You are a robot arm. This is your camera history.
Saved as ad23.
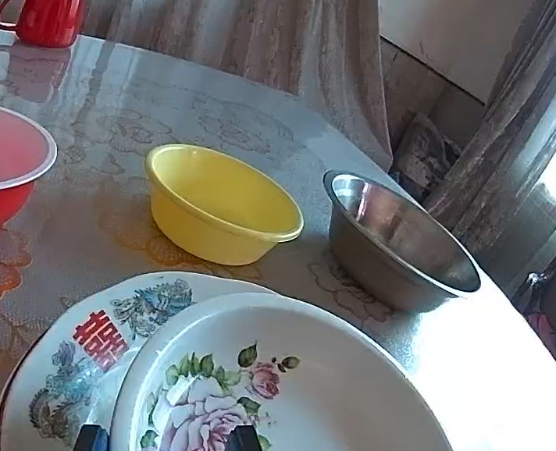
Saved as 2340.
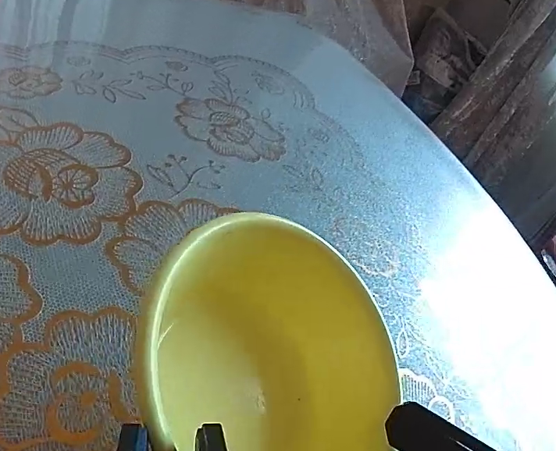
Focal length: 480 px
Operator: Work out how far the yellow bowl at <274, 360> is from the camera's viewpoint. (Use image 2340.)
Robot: 18.8 cm
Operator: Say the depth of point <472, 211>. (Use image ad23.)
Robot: 239.0 cm
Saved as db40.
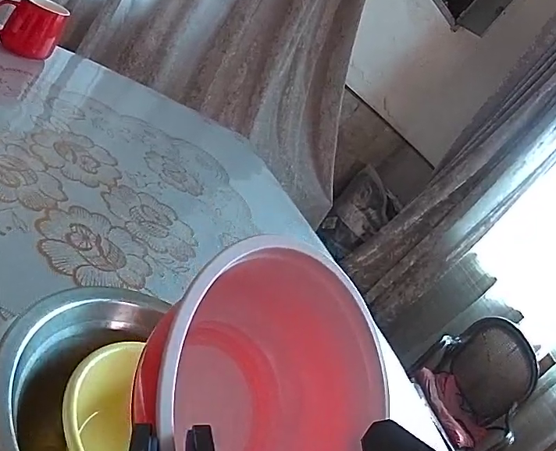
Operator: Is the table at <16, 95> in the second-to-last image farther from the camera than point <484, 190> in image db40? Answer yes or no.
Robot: no
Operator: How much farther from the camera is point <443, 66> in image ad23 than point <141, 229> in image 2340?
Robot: 244.6 cm
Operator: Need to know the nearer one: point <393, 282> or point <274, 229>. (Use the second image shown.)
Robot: point <274, 229>
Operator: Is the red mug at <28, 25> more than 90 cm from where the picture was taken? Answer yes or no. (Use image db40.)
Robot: no
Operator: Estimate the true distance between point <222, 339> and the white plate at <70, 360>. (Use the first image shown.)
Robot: 5.4 cm
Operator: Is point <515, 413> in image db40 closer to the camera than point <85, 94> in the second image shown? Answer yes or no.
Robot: no
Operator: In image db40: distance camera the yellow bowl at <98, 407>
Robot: 22.2 cm
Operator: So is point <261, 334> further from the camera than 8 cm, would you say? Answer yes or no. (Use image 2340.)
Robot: yes
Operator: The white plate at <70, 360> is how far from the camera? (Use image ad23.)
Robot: 15.0 cm
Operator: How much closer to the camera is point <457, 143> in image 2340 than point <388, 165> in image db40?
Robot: 79.0 cm
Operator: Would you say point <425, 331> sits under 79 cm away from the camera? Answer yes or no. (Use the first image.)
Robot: yes
